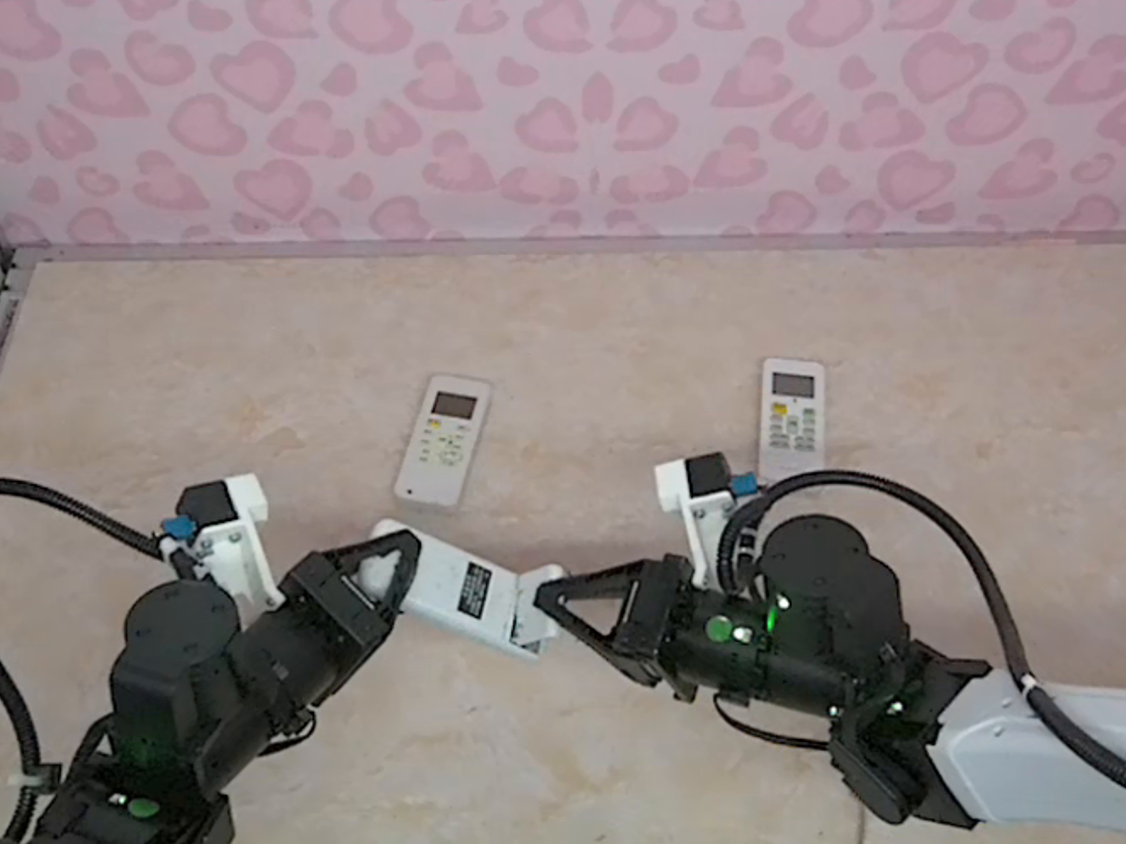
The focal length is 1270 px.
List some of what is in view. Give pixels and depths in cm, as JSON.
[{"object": "white remote control", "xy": [445, 437], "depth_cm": 106.8}]
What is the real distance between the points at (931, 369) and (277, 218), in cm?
63.3
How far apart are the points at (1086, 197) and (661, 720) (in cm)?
68.6
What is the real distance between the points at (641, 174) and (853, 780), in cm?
66.3
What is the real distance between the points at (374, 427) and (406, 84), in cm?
30.4
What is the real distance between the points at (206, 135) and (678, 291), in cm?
45.9
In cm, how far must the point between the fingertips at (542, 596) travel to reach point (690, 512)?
11.0
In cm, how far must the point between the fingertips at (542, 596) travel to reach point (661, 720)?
18.4
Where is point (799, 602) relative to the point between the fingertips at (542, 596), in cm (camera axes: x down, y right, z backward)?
-2.6, 13.2, 15.1
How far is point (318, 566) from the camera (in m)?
0.738
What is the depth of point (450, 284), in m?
1.202
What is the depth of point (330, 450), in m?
1.085
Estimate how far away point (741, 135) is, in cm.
117.0
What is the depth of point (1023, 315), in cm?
119.3
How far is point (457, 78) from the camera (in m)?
1.123
